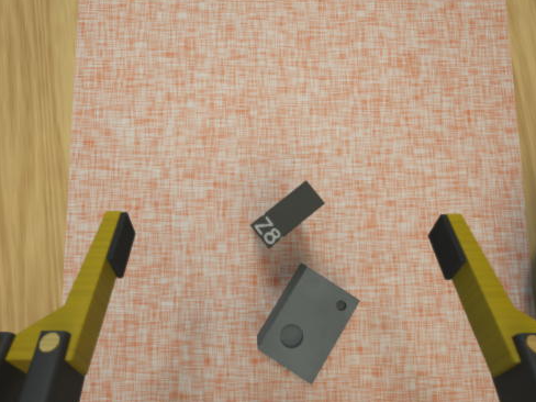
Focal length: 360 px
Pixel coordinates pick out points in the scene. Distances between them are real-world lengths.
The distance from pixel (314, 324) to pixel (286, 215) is 10.0cm.
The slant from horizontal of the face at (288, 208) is 0°.
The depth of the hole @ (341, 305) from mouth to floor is 0.5cm.
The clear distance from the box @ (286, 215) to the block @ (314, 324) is 2.9cm.
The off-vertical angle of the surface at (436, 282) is 90°.
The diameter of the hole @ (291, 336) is 1.5cm.
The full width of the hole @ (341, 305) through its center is 0.7cm.
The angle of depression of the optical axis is 85°.
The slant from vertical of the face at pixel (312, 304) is 90°.
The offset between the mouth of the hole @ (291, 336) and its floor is 0.6cm.
